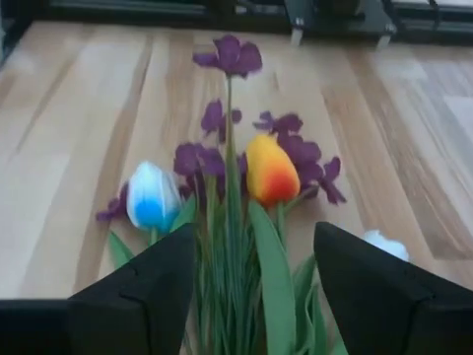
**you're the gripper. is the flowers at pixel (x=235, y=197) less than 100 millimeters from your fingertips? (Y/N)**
Y.

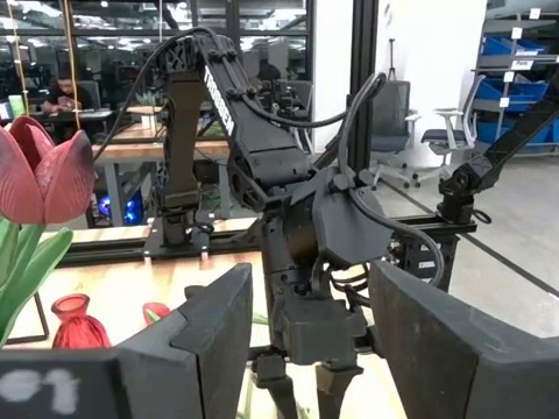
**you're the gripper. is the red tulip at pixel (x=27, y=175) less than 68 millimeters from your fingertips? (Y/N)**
N.

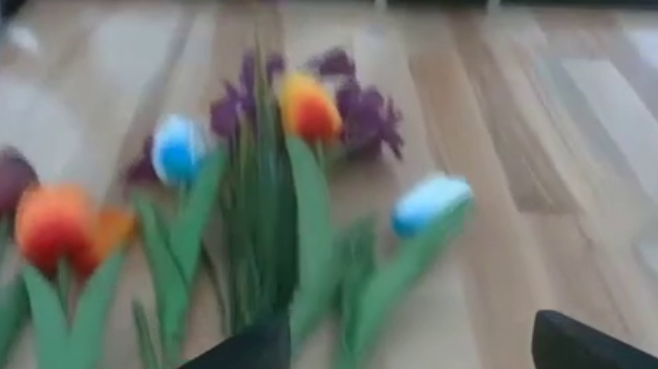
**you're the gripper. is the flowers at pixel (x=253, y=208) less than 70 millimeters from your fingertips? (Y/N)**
N.

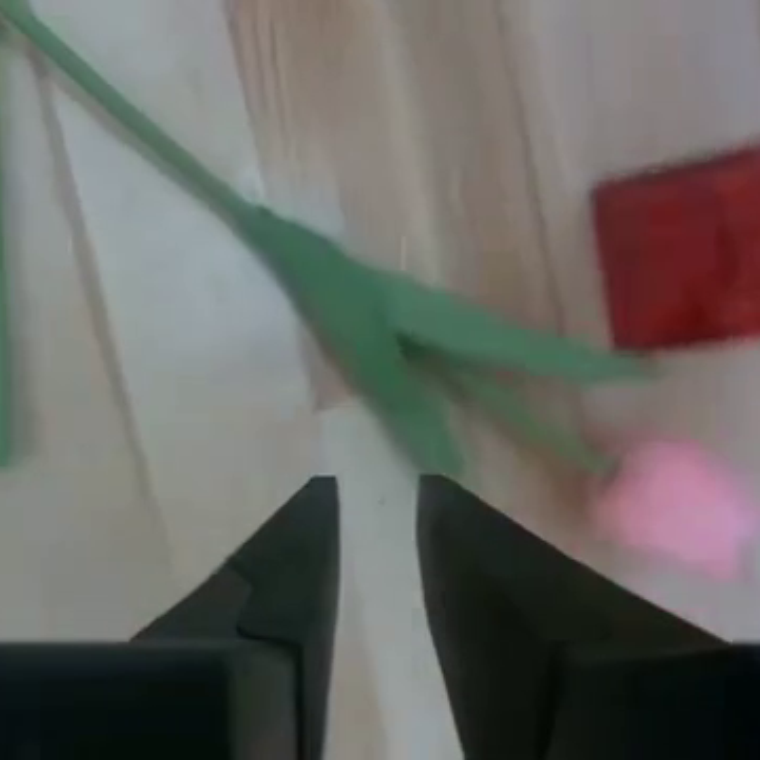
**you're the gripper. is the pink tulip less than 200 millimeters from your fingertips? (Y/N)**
Y.

